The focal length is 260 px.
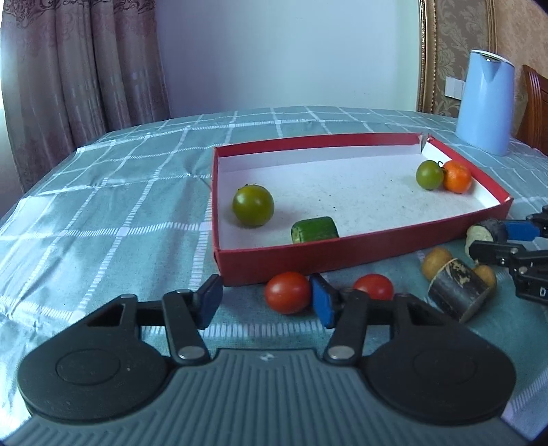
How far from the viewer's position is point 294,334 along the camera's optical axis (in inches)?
5.55

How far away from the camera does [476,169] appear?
0.252 meters

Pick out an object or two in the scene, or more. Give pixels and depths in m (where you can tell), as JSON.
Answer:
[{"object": "red tray", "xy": [343, 256], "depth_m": 0.168}, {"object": "checked teal cloth", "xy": [103, 206], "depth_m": 0.272}, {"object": "red cherry tomato", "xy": [288, 292], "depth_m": 0.142}, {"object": "blue kettle", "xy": [485, 103]}]

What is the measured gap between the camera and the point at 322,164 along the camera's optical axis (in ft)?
1.044

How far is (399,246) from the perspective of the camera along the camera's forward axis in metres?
0.176

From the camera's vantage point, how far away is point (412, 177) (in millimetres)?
290

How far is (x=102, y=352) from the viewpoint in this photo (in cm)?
5.2

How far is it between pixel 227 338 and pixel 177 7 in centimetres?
140.0

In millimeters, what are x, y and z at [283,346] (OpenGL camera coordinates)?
(9, -74, -135)

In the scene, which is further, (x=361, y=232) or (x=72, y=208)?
(x=72, y=208)

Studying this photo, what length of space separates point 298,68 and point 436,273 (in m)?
1.119

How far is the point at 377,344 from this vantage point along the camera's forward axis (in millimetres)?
126

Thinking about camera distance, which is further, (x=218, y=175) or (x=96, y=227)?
(x=218, y=175)

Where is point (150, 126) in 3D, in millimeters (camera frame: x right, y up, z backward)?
(-308, 244, -597)

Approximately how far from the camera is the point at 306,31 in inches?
35.29

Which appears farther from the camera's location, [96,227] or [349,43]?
[349,43]

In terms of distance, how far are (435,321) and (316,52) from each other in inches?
46.43

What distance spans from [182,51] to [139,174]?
3.500 ft
